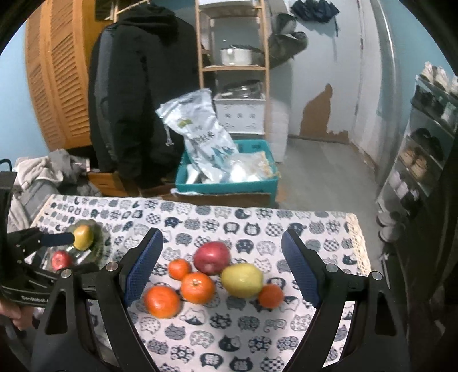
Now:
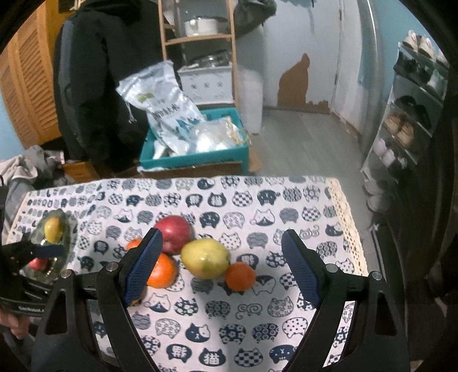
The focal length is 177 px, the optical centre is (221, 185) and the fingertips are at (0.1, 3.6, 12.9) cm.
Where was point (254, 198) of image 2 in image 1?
[285, 229]
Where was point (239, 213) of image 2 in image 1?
[270, 242]
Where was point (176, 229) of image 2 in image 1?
[219, 254]
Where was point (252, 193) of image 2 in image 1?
[283, 225]
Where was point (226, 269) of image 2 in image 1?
[259, 290]
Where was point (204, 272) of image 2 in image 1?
[240, 292]
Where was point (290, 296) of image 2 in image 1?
[310, 314]
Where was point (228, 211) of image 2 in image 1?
[261, 239]
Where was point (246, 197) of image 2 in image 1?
[278, 228]
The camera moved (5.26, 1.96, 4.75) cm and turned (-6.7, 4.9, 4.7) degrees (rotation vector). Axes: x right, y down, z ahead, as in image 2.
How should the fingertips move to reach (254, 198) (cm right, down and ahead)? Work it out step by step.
Same point in image 1: (285, 229)
Lens distortion: too large to triangulate
Depth ≈ 36.1 cm
Right of the camera ≈ 6.9 cm
Down from the camera ≈ 2.7 cm
From the fingertips = (right, down, depth) - fingertips = (6.9, 2.7, 36.1) - (0.1, 3.6, 12.9) = (6.8, -0.9, 23.2) cm
Between the fingers? no
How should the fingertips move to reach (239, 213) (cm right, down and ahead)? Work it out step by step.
Same point in image 1: (270, 242)
Lens distortion: too large to triangulate
Depth ≈ 35.7 cm
Right of the camera = (x - centre x) * depth / focal length = (239 - 221) * 35.7 / 177 = 3.6 cm
Down from the camera = (y - centre y) * depth / focal length = (213 - 185) * 35.7 / 177 = 5.6 cm
From the fingertips = (right, down, depth) - fingertips = (3.6, 5.6, 35.7) - (0.1, 3.6, 12.9) = (3.5, 2.0, 22.8) cm
Between the fingers? no
